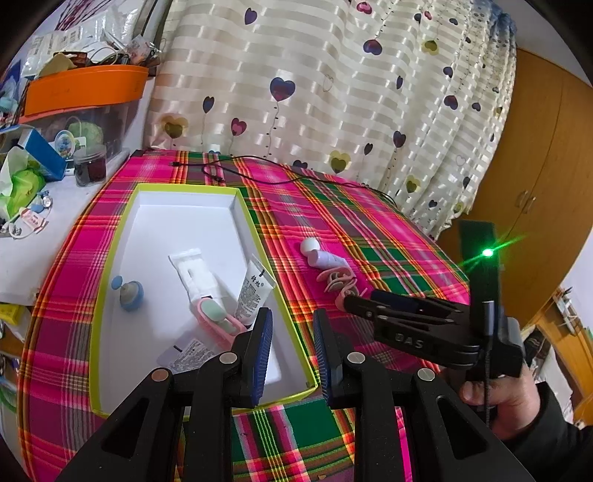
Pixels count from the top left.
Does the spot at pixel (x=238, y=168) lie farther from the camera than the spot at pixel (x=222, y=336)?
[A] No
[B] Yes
[B] Yes

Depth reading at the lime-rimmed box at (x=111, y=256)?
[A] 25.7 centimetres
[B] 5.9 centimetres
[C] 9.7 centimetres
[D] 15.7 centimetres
[D] 15.7 centimetres

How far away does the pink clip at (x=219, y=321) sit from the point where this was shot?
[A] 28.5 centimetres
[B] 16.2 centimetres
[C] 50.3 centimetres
[B] 16.2 centimetres

